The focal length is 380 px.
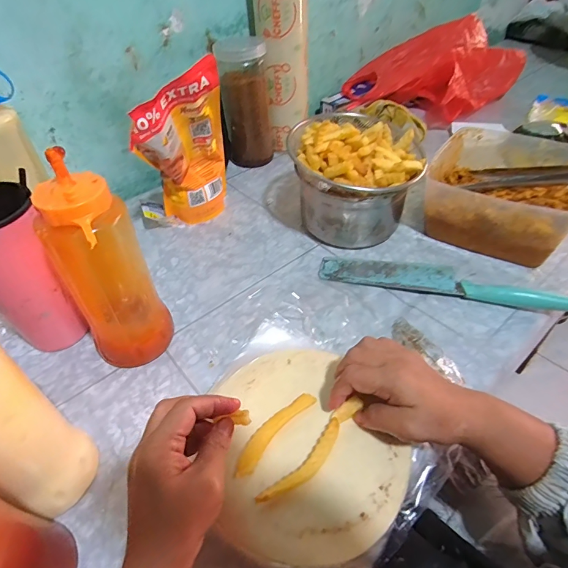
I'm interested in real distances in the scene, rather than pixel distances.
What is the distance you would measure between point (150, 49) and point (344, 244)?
1.417ft

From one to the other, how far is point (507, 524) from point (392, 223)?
1.282 ft

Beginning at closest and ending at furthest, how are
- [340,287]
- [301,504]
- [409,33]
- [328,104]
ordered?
[301,504], [340,287], [328,104], [409,33]

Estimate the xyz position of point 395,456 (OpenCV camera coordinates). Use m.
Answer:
(0.096, 0.150, 0.331)

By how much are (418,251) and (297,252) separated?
0.586ft

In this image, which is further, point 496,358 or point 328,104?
point 328,104

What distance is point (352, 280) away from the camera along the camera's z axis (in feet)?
1.702

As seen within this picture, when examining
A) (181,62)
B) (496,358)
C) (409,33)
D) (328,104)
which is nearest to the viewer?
(496,358)

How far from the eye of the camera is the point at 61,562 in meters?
0.283

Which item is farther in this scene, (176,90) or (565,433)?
(176,90)

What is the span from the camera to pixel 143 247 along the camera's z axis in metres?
0.577

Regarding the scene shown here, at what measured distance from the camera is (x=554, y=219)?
0.487m

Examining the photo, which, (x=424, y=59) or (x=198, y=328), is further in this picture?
(x=424, y=59)

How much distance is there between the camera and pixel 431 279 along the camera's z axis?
509mm

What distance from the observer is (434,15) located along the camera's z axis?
1.019 m

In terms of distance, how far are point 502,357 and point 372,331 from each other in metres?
0.145

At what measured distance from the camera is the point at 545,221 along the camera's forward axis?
0.484 m

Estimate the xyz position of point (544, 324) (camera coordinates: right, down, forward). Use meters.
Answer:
(0.315, 0.049, 0.462)

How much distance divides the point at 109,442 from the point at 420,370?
304 mm

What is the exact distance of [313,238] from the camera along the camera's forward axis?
0.586 m

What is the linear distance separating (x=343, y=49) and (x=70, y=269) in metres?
0.781

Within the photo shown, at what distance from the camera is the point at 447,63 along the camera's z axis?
794 millimetres

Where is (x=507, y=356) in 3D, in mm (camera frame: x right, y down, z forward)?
(251, 82, 429)
